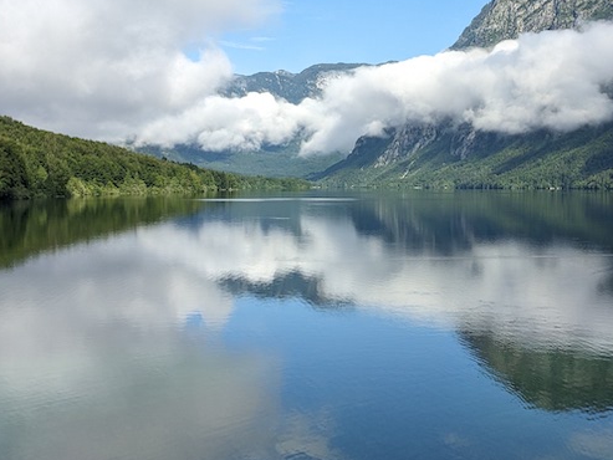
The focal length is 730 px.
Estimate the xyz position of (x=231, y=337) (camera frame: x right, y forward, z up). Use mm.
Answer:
(-4214, 42950, -6254)

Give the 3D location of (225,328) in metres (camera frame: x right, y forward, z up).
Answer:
(-4.83, 45.42, -6.08)

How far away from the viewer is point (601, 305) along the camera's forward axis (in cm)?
4934

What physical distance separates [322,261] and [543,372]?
149 ft

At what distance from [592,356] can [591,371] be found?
113 inches

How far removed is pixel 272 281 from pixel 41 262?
25.6 meters

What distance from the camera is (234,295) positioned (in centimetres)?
5748

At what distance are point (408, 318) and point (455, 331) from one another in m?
4.70

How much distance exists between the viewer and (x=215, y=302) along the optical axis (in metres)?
54.0

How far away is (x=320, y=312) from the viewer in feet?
165

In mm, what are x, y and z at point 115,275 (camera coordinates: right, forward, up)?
(-16884, 66988, -4077)

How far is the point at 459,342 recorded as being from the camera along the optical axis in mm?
40263

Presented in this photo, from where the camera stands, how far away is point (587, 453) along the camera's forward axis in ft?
79.1

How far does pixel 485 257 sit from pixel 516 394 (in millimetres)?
47954

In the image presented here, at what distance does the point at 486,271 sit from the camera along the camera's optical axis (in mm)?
67209

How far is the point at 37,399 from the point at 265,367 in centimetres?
1031

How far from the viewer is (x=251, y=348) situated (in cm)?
4020

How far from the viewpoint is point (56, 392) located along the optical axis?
3260 cm
